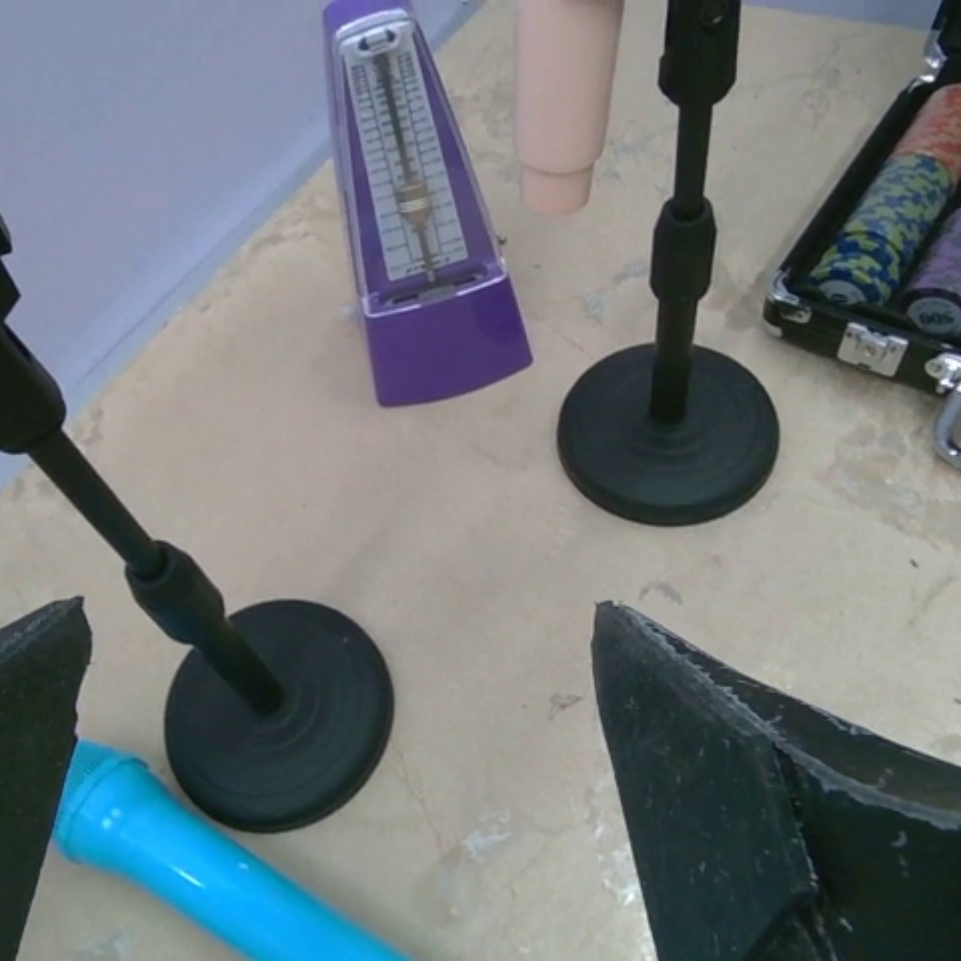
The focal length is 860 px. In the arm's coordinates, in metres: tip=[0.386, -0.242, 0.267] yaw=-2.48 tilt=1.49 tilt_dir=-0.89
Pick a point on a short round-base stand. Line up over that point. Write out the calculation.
Short round-base stand: pixel (269, 769)
Where the gripper would land: (506, 913)
Gap right in the image: about -0.096 m
Gap up in the image: about 0.059 m
Image right, in the arm's axes = (cos(yaw), sin(yaw)) = (cos(-2.48), sin(-2.48)) = (-0.789, -0.614)
Image up, in the arm's axes = (-sin(yaw), cos(yaw)) = (0.614, -0.789)
Move = gap right * image right + gap up * image up = -0.096 * (-0.789, -0.614) + 0.059 * (0.614, -0.789) = (0.112, 0.012) m
Goal = tip + move = (0.386, -0.242) + (0.112, 0.012) = (0.498, -0.230) m
Length of the move = sqrt(0.112^2 + 0.012^2) = 0.113 m
Lined up to begin with (within 0.02 m)? 0.113 >= 0.02, so no
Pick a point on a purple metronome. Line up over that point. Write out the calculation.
Purple metronome: pixel (439, 309)
Where the gripper would land: (506, 913)
Gap right in the image: about -0.003 m
Gap up in the image: about 0.276 m
Image right, in the arm's axes = (cos(yaw), sin(yaw)) = (cos(-2.48), sin(-2.48)) = (-0.789, -0.614)
Image up, in the arm's axes = (-sin(yaw), cos(yaw)) = (0.614, -0.789)
Move = gap right * image right + gap up * image up = -0.003 * (-0.789, -0.614) + 0.276 * (0.614, -0.789) = (0.172, -0.216) m
Goal = tip + move = (0.386, -0.242) + (0.172, -0.216) = (0.558, -0.458) m
Length of the move = sqrt(0.172^2 + (-0.216)^2) = 0.276 m
Lined up to begin with (within 0.02 m)? 0.276 >= 0.02, so no
